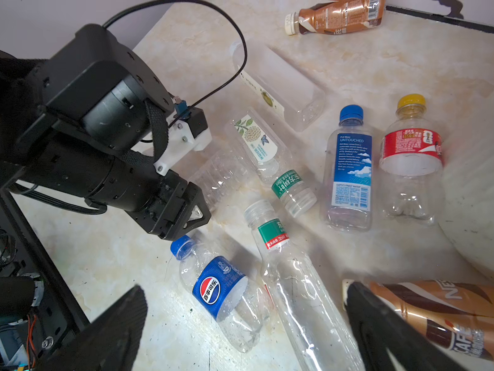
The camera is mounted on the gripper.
For someone standing in front of the camera and facing it, is the white bottle at [345, 204] to their left or right?
(a) right
(b) left
-> (b) left
A robot computes the horizontal offset from the brown bottle at [337, 17] to the upright-sided blue-capped bottle at [230, 295] in image pixels, with x increasing rightward. Is that offset positive or negative?
(a) negative
(b) positive
-> (a) negative
If the gripper's shell got scuffed by the white bottle at [345, 204], which side, right or left in the camera's view, would the scuff most likely be on?
(a) right
(b) left
-> (a) right
Setting something down next to the yellow cap at [413, 98] but not between the yellow cap at [413, 98] and the upright-sided blue-capped bottle at [230, 295], which side of the yellow cap at [413, 98] should it go, right or left?
(a) right
(b) left
-> (a) right
Would an arrow drawn from the gripper pointing toward the brown bottle at [337, 17] aim to the right or left?
(a) right
(b) left
-> (a) right
